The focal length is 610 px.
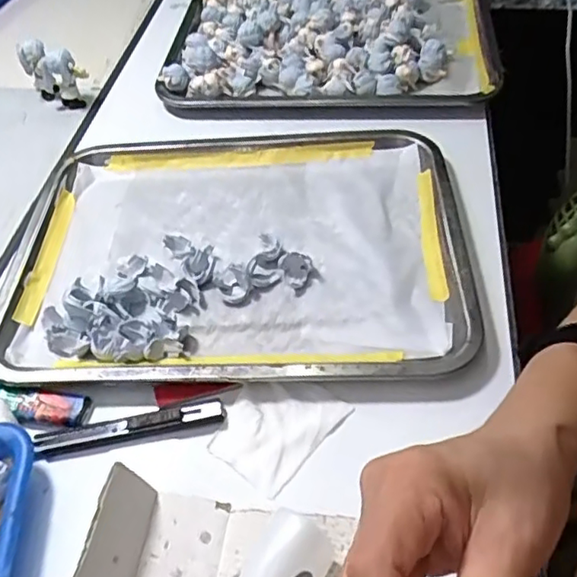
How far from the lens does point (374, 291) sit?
450mm

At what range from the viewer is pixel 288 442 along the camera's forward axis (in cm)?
38.6

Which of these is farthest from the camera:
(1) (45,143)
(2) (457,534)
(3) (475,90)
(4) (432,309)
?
(1) (45,143)

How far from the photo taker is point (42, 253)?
0.492 metres

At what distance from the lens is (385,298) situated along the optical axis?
0.445 m

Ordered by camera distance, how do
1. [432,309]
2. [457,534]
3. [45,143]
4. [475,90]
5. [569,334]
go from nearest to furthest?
[457,534], [569,334], [432,309], [475,90], [45,143]

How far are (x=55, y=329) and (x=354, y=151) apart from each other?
11.41 inches

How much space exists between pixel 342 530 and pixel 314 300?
6.58 inches

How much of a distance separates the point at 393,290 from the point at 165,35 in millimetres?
492

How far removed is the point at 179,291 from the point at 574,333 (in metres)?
0.267

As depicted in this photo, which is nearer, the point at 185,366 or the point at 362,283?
the point at 185,366

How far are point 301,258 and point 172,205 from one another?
0.138 metres

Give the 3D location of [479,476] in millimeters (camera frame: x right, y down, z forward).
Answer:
(71, 70, 227)

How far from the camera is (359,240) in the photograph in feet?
1.579

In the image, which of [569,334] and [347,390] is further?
[347,390]

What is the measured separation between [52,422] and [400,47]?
444mm

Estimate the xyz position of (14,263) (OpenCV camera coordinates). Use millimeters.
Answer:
(-219, -20, 484)

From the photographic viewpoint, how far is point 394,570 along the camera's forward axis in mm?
197

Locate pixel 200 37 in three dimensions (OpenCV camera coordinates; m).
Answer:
(-0.094, -0.269, 0.649)

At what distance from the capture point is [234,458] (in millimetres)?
383

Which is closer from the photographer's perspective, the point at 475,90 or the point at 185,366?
the point at 185,366

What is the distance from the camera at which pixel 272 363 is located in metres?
0.414

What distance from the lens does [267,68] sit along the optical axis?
0.607m
